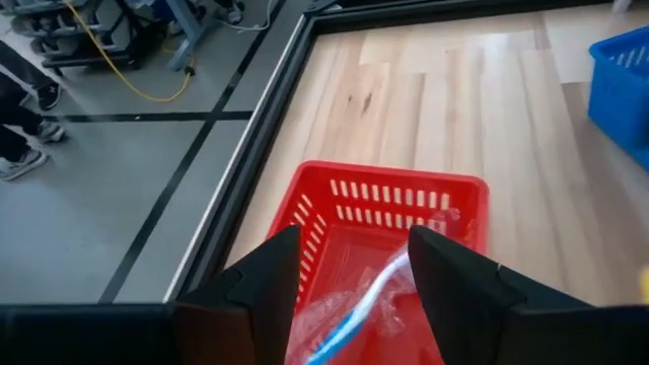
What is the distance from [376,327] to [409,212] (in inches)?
2.85

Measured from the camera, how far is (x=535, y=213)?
215 millimetres

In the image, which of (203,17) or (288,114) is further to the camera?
(203,17)

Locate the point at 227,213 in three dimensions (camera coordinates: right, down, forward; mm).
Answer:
(-76, 21, 250)

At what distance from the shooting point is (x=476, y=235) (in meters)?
0.161

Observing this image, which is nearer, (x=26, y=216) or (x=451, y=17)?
(x=451, y=17)

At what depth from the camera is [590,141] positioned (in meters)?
0.235

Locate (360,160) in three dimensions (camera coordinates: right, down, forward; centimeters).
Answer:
(2.8, -2.1, 27.7)

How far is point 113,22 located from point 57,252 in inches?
63.41

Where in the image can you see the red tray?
[394,188]

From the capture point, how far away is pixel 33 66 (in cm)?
245.9

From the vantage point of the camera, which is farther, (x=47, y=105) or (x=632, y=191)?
(x=47, y=105)

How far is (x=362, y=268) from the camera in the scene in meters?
0.217

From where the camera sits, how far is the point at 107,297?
127.8cm

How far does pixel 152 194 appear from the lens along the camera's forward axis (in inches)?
61.84

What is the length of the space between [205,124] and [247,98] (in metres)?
0.274

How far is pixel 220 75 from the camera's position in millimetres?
2071

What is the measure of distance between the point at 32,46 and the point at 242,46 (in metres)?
1.725
